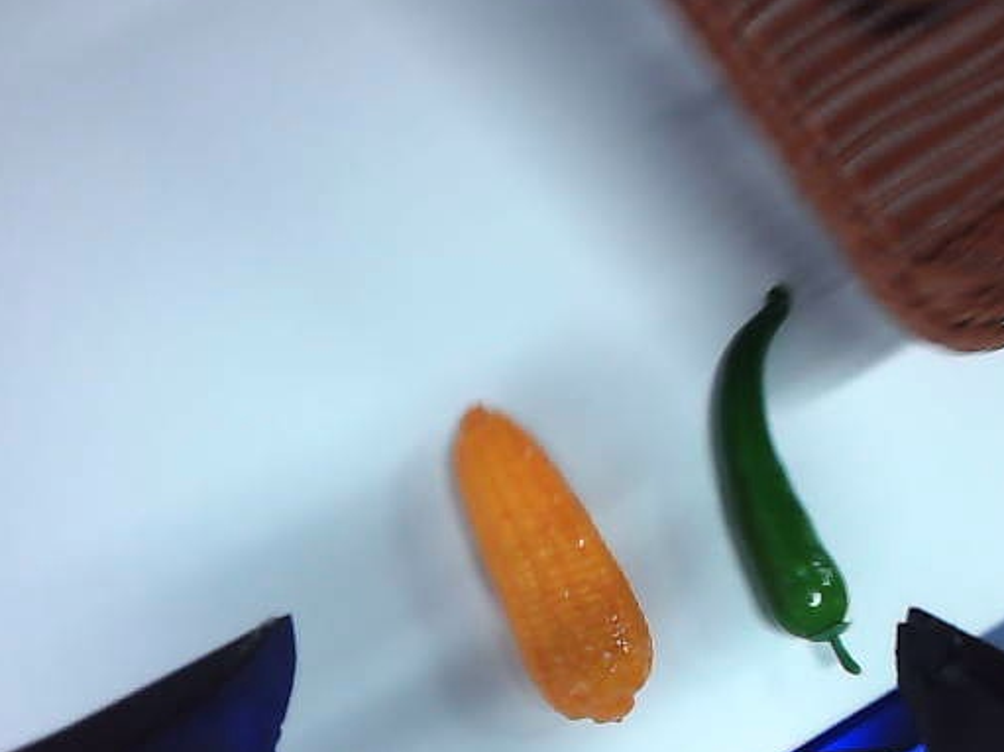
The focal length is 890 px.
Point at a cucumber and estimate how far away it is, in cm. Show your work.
Location: (773, 482)
Edge pixels: (742, 328), (802, 639)
Size in pixels = √((802 − 742)² + (639 − 328)²) = 317 px
Real size ≈ 13.7 cm
Distance = focal length × real size ÷ size in pixels = 890 × 13.7 ÷ 317 = 38.5 cm
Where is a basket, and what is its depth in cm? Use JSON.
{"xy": [981, 148], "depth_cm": 40.0}
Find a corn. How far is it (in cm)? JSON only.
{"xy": [547, 562], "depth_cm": 32.3}
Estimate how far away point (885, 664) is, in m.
0.38
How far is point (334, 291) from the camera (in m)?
0.40
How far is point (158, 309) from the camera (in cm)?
40.0
